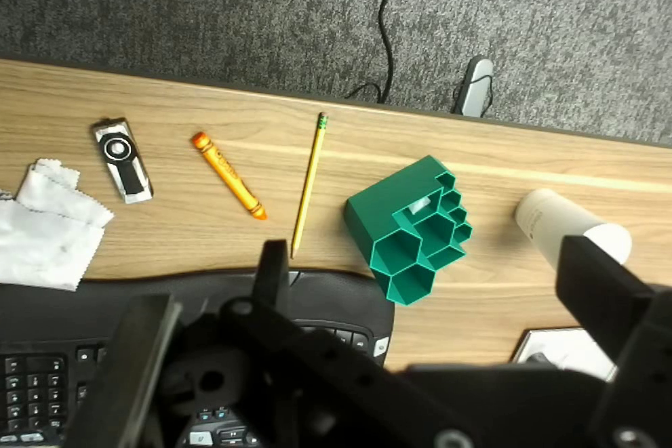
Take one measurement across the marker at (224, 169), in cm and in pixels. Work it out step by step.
Physical size ≈ 11.2 cm
Edges: (196, 135), (265, 219)
Apparent size = √((265 - 196)² + (219 - 135)²) = 109 px
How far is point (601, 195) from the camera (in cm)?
62.8
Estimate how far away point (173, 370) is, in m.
0.10
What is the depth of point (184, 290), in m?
0.54
